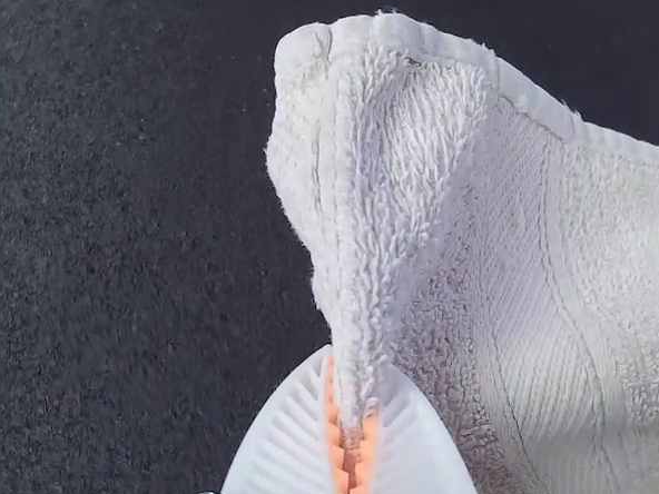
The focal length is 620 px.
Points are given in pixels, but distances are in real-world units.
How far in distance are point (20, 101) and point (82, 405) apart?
0.122 m

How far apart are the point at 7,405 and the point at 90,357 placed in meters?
0.042

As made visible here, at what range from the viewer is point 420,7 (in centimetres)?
20.9

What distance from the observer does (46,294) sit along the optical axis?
0.622 ft

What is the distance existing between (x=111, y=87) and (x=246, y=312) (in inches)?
3.92

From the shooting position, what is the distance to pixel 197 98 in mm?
203

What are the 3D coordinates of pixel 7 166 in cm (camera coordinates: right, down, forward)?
(-12.5, -3.2, 20.3)

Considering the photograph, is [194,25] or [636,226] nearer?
[636,226]

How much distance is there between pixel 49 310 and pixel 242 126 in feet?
0.300

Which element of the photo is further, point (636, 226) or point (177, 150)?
point (177, 150)

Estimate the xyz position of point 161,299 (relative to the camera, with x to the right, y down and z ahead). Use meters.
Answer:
(-0.053, 0.016, 0.187)

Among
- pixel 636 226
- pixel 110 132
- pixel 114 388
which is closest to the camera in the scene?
pixel 636 226

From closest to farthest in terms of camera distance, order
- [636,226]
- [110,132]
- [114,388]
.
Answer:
[636,226] < [114,388] < [110,132]

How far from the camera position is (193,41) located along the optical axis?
210mm

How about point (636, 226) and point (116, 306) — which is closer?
point (636, 226)

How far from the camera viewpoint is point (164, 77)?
0.207 metres

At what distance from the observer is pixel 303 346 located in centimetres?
18.1

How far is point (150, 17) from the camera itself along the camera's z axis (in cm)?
21.4

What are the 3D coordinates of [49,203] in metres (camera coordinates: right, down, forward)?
(-0.101, -0.016, 0.198)

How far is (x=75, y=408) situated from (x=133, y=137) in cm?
9.5

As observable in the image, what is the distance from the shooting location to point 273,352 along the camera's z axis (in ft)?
0.595

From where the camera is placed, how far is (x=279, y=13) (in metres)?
0.210

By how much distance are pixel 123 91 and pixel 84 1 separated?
5.8 centimetres
